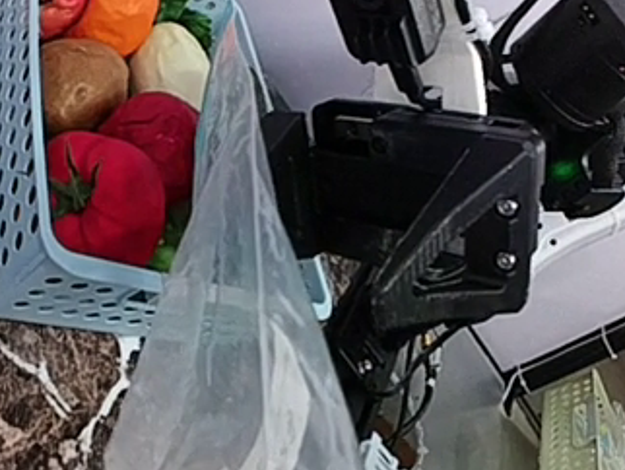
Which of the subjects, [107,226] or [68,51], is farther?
[68,51]

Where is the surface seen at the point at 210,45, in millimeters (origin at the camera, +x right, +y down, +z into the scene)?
(-86, -159, 541)

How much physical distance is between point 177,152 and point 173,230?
1.71 inches

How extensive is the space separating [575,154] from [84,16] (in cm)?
32.0

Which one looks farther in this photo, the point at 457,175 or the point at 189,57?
the point at 189,57

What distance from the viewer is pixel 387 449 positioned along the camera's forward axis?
1.795ft

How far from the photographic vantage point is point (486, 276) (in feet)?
0.77

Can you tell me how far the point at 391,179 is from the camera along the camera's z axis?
265mm

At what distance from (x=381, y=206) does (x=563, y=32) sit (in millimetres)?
117

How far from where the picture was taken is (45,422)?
12.04 inches

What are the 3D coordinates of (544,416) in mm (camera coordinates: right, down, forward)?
(308, 239, 824)

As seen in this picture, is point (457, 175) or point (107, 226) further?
point (107, 226)

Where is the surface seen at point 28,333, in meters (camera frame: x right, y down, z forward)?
(-0.150, 0.050, 0.326)

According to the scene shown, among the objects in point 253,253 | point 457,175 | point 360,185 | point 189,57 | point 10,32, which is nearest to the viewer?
point 253,253

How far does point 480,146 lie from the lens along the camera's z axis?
22.2 centimetres

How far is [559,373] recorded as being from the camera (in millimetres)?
823

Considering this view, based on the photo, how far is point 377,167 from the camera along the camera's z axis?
0.27 meters

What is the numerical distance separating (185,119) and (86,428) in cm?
17.9

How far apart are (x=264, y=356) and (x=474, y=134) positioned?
151 mm

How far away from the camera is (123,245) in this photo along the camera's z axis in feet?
0.98

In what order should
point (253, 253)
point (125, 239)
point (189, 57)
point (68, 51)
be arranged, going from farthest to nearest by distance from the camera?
point (189, 57) > point (68, 51) > point (125, 239) > point (253, 253)

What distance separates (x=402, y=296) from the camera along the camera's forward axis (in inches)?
7.82

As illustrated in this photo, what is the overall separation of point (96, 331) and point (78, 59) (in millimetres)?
162
